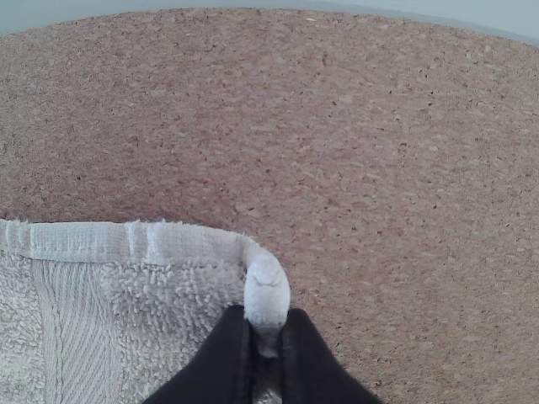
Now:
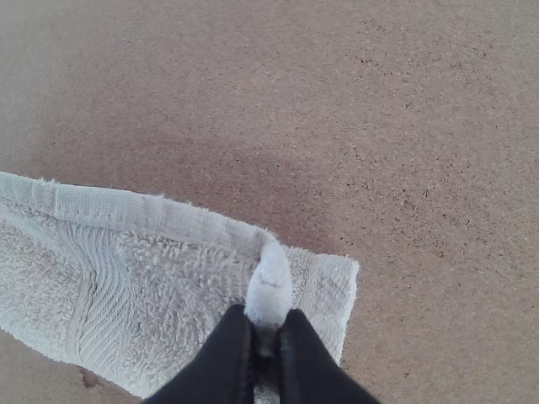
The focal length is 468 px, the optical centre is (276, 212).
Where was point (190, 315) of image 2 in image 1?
moved
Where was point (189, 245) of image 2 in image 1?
moved
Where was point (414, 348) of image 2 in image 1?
out of view
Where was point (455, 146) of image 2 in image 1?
out of view
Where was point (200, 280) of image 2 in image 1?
moved
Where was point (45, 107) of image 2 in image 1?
out of view
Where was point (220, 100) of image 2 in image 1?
out of view
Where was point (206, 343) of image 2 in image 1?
on the gripper
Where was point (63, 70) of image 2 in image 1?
out of view
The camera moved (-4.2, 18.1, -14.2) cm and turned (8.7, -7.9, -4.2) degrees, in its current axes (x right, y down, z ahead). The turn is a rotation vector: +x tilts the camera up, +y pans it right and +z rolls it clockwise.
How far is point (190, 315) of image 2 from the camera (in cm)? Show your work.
In image 1: it moved, so can't triangulate
Estimated depth ≈ 11.2 cm
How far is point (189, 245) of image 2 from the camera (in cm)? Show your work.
In image 1: it moved, so can't triangulate
Estimated depth ≈ 11.4 cm
